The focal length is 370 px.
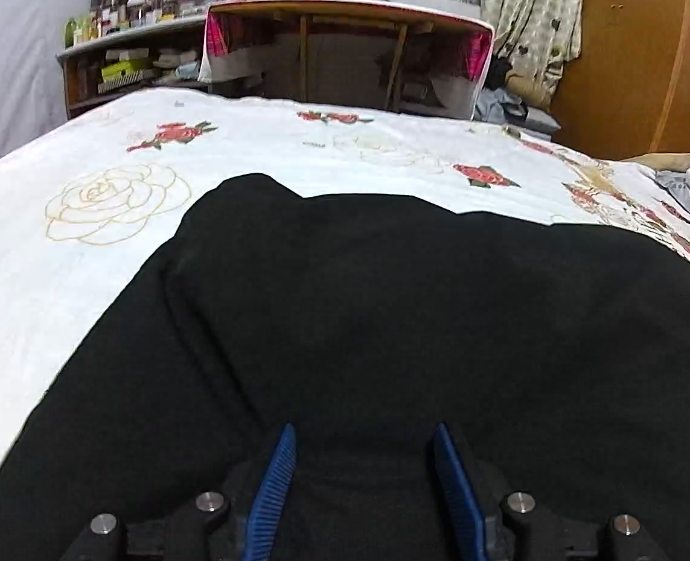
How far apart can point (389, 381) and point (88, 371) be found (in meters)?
0.116

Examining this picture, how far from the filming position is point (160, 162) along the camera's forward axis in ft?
1.424

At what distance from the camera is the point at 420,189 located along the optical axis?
1.409 ft

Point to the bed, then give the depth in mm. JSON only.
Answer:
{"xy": [66, 282], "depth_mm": 230}

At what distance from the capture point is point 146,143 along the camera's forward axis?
50.4 centimetres

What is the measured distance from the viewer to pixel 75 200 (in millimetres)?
332

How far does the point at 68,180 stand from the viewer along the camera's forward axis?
36.8 cm

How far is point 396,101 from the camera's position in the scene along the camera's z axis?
4.183 feet

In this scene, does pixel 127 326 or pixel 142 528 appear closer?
pixel 142 528

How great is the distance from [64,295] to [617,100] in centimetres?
161.1

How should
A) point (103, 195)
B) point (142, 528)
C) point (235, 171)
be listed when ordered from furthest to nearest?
point (235, 171)
point (103, 195)
point (142, 528)

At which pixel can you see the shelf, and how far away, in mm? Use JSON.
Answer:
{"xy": [127, 65], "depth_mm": 1093}

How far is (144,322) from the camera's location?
133 mm

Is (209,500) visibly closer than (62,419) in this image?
Yes

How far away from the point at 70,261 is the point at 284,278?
23.0 centimetres

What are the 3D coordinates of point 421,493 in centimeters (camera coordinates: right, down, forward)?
(2.2, 6.2, 9.5)

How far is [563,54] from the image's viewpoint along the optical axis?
122.5cm

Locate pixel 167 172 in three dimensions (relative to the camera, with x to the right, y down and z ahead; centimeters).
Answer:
(-21.7, -13.9, 40.7)

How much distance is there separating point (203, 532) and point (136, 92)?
3.253 feet
